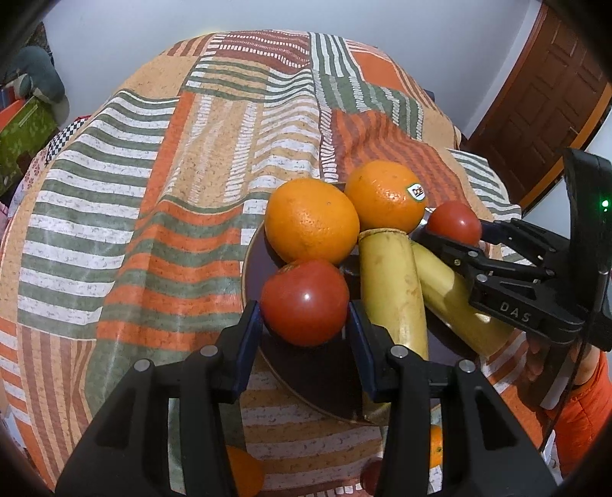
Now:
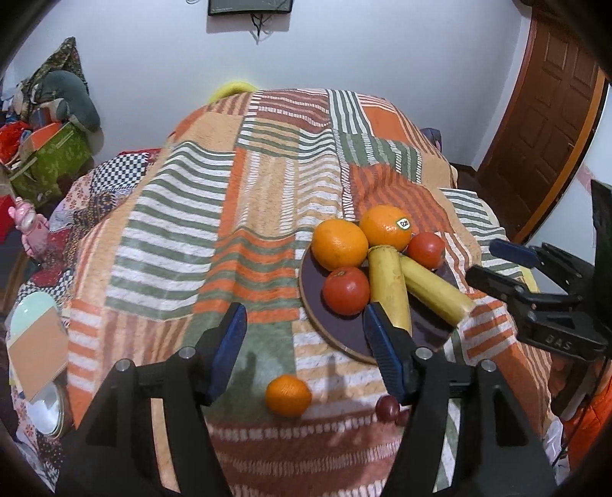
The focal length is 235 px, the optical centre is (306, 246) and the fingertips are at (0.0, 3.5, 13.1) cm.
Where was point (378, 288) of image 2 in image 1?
[378, 308]
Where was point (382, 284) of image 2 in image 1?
[385, 302]
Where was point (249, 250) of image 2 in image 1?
[173, 233]
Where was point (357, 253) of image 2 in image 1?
[340, 240]
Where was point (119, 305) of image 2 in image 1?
[31, 320]
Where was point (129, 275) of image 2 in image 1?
[36, 279]
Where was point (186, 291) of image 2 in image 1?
[96, 297]
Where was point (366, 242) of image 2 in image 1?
[356, 221]
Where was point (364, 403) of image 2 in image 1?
[344, 472]
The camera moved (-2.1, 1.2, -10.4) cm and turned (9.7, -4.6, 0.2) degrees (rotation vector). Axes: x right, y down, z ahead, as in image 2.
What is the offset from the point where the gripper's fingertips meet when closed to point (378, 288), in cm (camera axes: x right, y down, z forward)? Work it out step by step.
In image 1: (378, 308)
Lens distortion: small
Corrected for the turn = (378, 308) rotated by (-9.7, 4.6, -0.2) degrees = (405, 355)
Shift in y = 355 - 288 = 67 px
Pixels from centre = 355 - 246 = 109 px
Depth = (focal length * move down - pixels from centre * move ahead) / shift = (235 * 1.2 - 109 * (-10.4)) / 67 = (282 - (-1133.6)) / 67 = 1415.6 / 67 = 21.1 cm
Right of the camera ≈ 6.7 cm
Down from the camera ≈ 3.9 cm
From the fingertips = (right, down, depth) - fingertips = (6.7, 3.9, 21.1) - (0.0, 3.5, 13.1) = (6.7, 0.4, 8.0) cm
Between the fingers? no
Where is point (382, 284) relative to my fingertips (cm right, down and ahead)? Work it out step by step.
In image 1: (385, 302)
Lens distortion: small
Corrected for the turn = (385, 302) rotated by (-9.7, 4.6, -0.2) degrees = (412, 349)
Shift in y = 349 - 284 = 65 px
Pixels from centre = 349 - 246 = 103 px
Depth = (focal length * move down - pixels from centre * move ahead) / shift = (235 * 1.2 - 103 * (-10.4)) / 65 = (282 - (-1071.2)) / 65 = 1353.2 / 65 = 20.8 cm
Right of the camera ≈ 7.0 cm
Down from the camera ≈ 3.5 cm
From the fingertips = (right, down, depth) - fingertips = (7.0, 3.5, 20.8) - (0.0, 3.5, 13.1) = (7.0, 0.0, 7.7) cm
Between the fingers? no
